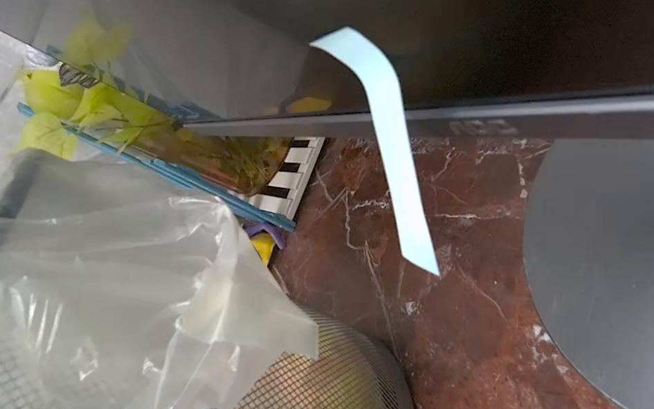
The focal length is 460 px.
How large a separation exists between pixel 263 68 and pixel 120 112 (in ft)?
1.256

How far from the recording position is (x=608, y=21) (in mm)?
72

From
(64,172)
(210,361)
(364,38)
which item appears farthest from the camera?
(64,172)

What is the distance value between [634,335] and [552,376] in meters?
0.055

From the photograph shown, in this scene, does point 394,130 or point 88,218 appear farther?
point 88,218

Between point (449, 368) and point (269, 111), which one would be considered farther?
point (449, 368)

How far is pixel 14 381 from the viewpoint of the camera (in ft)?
0.520

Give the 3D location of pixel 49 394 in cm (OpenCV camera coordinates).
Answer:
(-8.9, 5.6, 16.2)

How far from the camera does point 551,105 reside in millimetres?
104

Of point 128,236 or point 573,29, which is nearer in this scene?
point 573,29

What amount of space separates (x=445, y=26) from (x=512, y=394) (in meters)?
0.247

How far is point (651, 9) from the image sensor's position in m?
0.066

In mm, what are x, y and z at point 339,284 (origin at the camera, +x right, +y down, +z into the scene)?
(13, 70, 454)

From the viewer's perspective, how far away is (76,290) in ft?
0.562

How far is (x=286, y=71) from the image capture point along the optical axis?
0.537 ft

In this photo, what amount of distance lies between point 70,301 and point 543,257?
0.804 ft

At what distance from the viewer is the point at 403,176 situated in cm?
13.5

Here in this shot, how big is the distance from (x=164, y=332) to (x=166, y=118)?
15.99 inches

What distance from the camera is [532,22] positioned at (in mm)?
81

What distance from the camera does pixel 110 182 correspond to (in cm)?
21.1

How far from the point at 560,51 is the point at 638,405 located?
0.657 feet

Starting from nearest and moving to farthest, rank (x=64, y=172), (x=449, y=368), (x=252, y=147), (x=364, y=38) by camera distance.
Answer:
(x=364, y=38) < (x=64, y=172) < (x=449, y=368) < (x=252, y=147)

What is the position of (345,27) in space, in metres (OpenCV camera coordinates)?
(0.005, -0.042, 0.114)
